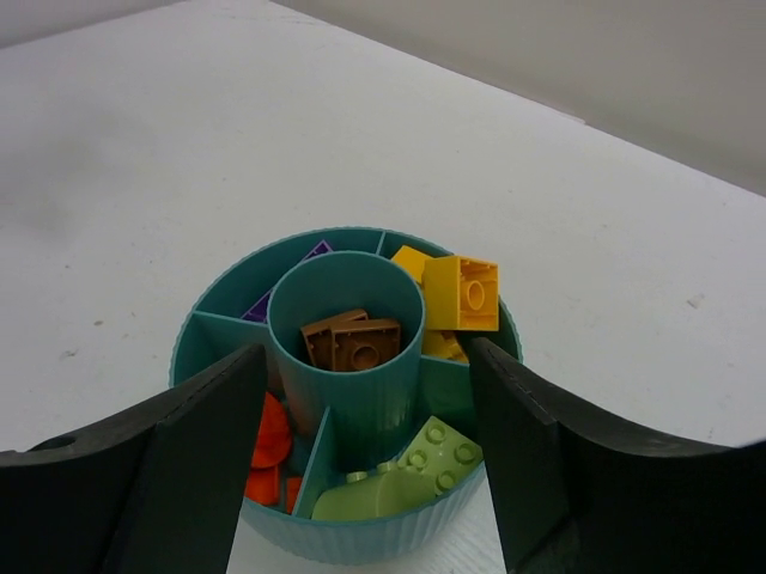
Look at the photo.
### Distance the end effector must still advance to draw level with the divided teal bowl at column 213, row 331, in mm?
Around 40 mm forward.

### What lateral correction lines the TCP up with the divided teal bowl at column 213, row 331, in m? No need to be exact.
Should be 0.07 m to the left.

